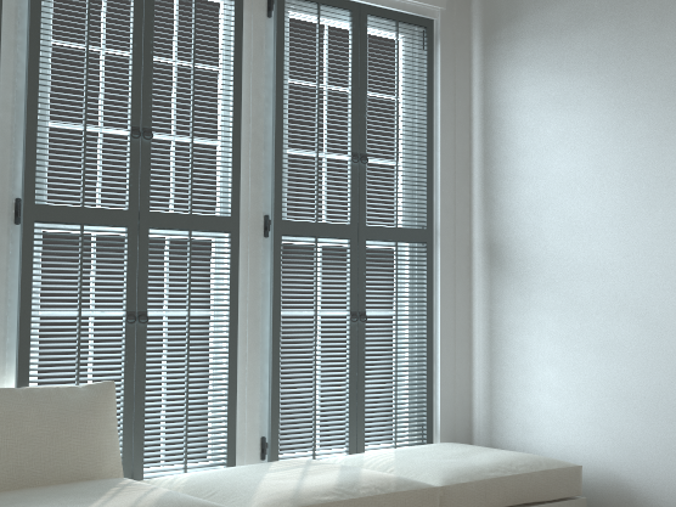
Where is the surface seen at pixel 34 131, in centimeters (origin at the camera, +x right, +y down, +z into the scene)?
(-104, -42, 372)

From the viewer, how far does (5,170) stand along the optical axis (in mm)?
3715

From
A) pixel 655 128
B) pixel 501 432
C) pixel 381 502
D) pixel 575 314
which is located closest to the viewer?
pixel 381 502

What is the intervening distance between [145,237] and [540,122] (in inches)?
71.0

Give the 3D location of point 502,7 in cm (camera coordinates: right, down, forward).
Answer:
(75, -112, 486)

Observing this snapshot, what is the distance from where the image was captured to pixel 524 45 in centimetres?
475

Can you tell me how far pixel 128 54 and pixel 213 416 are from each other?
139 cm

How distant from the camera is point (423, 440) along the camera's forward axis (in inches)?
188

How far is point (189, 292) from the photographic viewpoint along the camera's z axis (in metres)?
4.07

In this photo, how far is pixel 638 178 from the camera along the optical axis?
13.9 ft

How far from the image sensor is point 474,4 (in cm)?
501

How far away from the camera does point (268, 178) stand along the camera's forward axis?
14.3 ft

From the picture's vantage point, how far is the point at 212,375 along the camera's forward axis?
162 inches

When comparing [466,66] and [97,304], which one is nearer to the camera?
[97,304]

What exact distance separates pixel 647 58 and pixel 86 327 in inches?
93.6

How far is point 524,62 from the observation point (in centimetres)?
474

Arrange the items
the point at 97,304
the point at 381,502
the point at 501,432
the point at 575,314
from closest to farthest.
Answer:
the point at 381,502, the point at 97,304, the point at 575,314, the point at 501,432

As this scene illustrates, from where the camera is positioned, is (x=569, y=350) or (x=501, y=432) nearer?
(x=569, y=350)

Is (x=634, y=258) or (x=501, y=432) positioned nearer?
(x=634, y=258)

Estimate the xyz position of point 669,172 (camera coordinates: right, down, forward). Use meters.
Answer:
(1.28, -0.31, 4.12)

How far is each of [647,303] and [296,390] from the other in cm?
143

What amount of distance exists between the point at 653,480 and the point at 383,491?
1.18 metres

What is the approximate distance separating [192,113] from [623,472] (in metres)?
2.19
